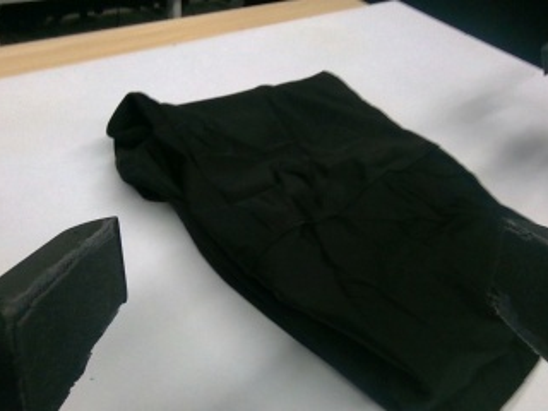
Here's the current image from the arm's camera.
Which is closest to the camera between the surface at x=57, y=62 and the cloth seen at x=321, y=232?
cloth seen at x=321, y=232
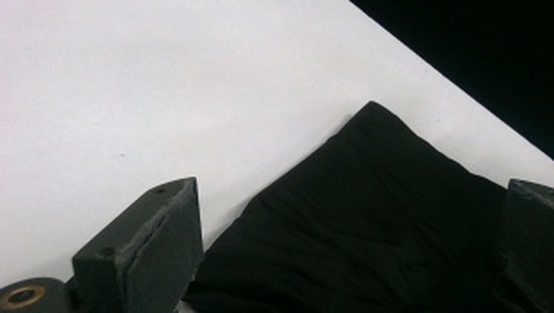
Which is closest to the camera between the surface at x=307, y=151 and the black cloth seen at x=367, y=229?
black cloth seen at x=367, y=229
